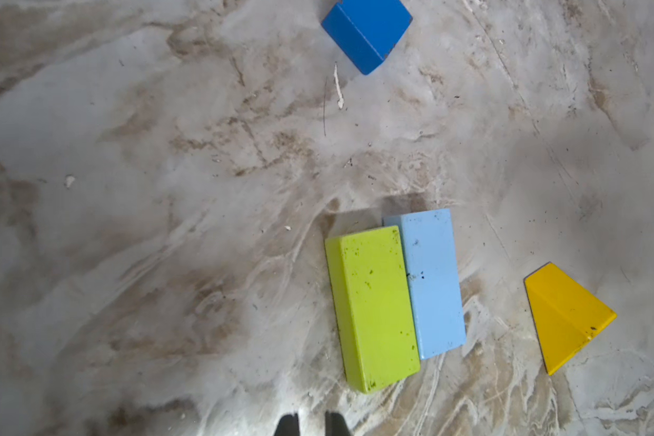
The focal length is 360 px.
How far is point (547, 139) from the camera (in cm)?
22.6
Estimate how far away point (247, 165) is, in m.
0.141
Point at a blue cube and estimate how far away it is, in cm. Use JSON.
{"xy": [366, 22], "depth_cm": 15.2}
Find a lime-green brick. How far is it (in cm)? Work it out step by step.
Pixel: (366, 255)
Edges: (337, 316), (410, 304)
Span in pixels = √((410 − 337)² + (316 − 304)²) = 74 px
True span ≈ 3.2 cm
Distance from the camera = focal length × true span ÷ span in pixels = 360 × 3.2 ÷ 74 = 15.6 cm
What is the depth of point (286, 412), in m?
0.144
